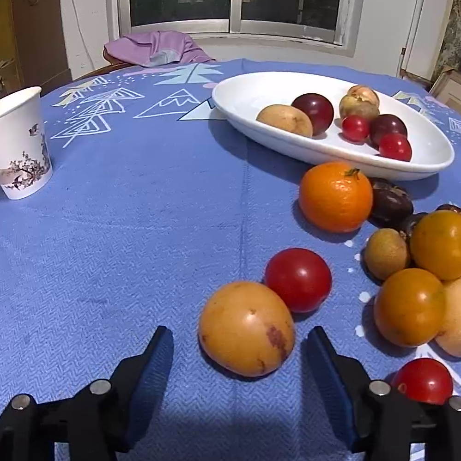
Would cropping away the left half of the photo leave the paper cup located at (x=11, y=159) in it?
No
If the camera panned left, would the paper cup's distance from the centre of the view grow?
No
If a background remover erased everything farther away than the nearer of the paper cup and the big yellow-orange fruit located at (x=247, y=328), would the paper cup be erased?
Yes
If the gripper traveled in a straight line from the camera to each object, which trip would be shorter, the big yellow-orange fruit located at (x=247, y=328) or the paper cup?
The big yellow-orange fruit
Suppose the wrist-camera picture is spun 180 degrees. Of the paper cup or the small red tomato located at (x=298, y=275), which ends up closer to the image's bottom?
The paper cup
